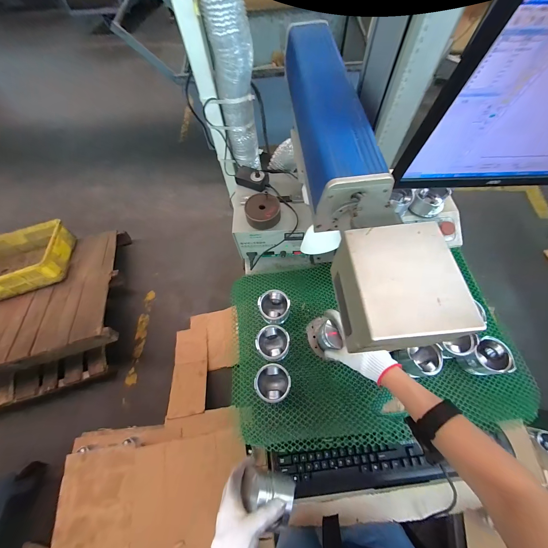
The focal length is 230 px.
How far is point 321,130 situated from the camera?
1.102 feet

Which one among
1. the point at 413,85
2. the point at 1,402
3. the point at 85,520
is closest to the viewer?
the point at 413,85

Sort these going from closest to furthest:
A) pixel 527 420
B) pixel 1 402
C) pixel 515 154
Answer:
pixel 515 154 < pixel 527 420 < pixel 1 402

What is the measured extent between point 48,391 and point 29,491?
0.40m

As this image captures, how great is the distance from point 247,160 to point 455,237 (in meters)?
0.66

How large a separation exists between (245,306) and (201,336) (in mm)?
873

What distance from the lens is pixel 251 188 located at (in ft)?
2.17

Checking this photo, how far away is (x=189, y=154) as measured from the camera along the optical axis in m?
2.36

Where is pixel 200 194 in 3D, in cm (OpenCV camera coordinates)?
(-64.9, -70.1, 206.7)

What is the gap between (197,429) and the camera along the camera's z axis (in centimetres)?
108.0

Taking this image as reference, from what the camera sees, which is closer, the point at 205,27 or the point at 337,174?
the point at 337,174

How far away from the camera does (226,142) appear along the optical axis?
2.108ft

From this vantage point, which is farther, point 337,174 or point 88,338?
point 88,338

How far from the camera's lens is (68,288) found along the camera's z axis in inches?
52.09

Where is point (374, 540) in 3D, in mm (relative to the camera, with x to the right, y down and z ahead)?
(206, 544, 477)

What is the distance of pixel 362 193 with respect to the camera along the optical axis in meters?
0.30

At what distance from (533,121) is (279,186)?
49.3 centimetres

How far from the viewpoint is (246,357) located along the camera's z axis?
1.958 feet

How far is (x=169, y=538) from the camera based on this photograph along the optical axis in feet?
2.79

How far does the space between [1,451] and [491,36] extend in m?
2.34

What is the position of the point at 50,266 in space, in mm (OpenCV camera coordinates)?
(-1249, -44, 1308)

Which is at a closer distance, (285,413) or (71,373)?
(285,413)

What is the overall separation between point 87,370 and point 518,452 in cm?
175.0
